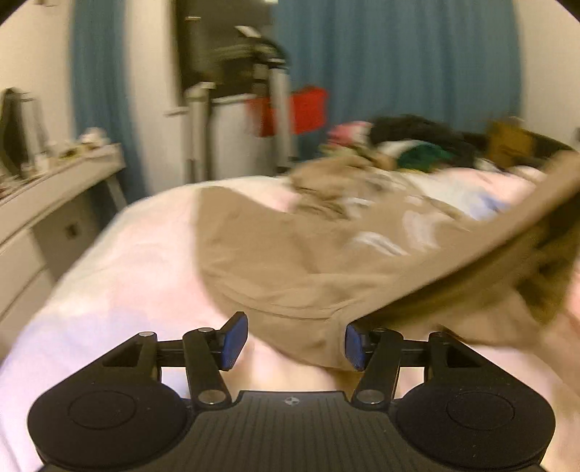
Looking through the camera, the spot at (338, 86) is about 122 centimeters away.
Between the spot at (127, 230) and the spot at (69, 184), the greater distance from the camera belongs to the spot at (69, 184).
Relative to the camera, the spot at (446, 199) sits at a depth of 40 centimeters.
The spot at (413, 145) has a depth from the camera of 96 centimeters.
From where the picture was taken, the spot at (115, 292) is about 25 centimeters away.
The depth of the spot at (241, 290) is 22 centimeters.
